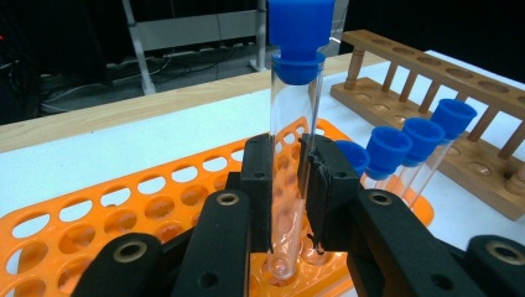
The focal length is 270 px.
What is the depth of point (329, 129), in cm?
23.3
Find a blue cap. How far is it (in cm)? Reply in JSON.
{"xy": [389, 146], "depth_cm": 10.4}
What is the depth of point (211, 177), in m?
0.18
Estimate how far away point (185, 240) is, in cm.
7.1
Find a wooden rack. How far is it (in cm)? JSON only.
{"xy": [482, 167], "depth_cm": 25.0}
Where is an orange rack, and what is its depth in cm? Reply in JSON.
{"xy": [55, 232], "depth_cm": 15.0}
